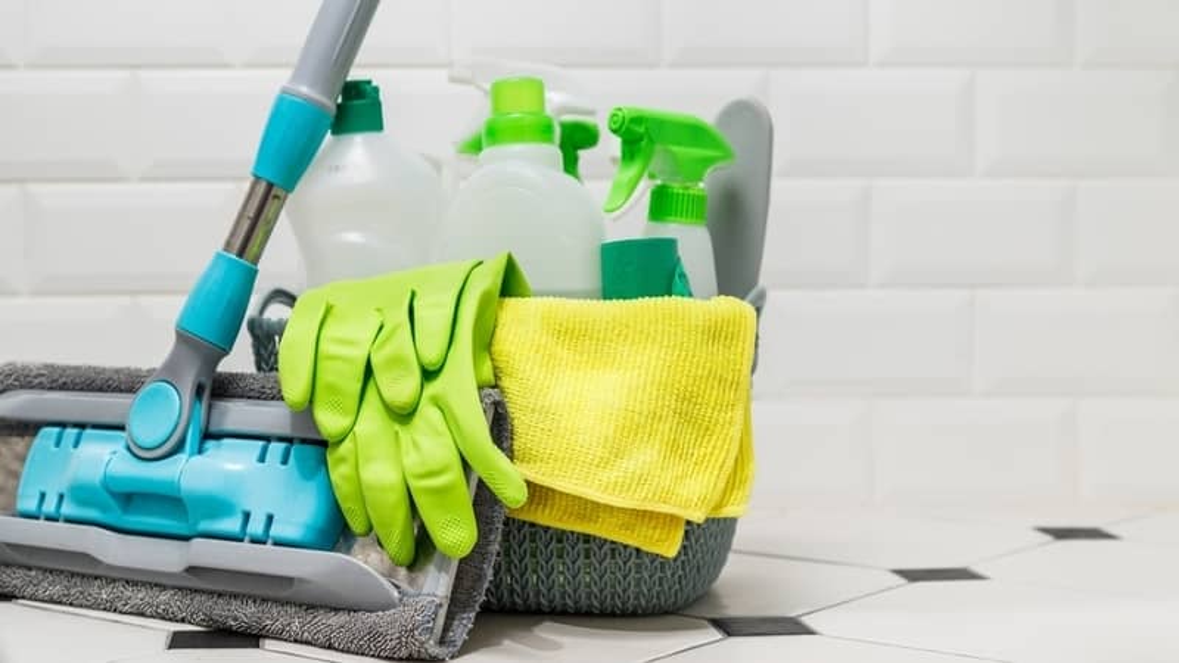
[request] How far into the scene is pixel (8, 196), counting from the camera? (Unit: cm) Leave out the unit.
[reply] 179
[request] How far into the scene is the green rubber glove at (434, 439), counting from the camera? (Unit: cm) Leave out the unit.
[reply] 123
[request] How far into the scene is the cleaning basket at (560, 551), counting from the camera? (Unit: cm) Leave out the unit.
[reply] 130
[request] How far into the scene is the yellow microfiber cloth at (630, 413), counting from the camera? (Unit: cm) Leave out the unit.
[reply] 125
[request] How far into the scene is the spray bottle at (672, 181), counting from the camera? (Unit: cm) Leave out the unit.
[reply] 142
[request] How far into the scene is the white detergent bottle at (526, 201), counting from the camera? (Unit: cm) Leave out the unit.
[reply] 133
